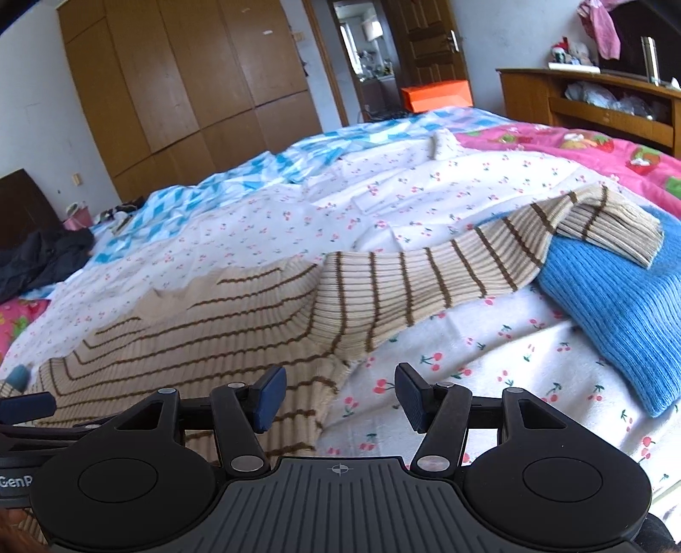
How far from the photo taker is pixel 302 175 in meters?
0.748

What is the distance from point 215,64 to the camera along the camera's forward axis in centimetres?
166.6

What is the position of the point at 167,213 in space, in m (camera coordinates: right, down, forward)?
(-0.542, -0.254, 0.870)

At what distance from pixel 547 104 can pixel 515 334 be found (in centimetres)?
139.3

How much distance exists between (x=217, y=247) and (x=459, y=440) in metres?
0.503

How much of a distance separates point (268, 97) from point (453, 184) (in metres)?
2.058

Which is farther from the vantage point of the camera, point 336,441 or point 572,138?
point 572,138

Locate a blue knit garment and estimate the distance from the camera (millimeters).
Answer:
[613,306], 148 millimeters

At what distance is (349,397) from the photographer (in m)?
0.218

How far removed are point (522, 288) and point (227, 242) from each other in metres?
0.440

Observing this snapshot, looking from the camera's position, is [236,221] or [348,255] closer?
[348,255]

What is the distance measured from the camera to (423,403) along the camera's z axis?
0.092 m

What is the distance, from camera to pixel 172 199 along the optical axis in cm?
103.1

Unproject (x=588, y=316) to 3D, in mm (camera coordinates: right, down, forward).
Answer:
(167, 15, 166)

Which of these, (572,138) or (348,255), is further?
(572,138)

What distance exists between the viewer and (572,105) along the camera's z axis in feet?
2.743

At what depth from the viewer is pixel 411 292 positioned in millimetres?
248

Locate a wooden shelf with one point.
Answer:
[596,98]

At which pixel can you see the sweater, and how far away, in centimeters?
(204, 340), 29.6 centimeters

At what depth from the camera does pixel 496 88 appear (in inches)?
66.81

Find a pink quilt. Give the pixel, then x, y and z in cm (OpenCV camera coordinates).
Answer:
(596,149), at (43.3, -24.5, 36.4)
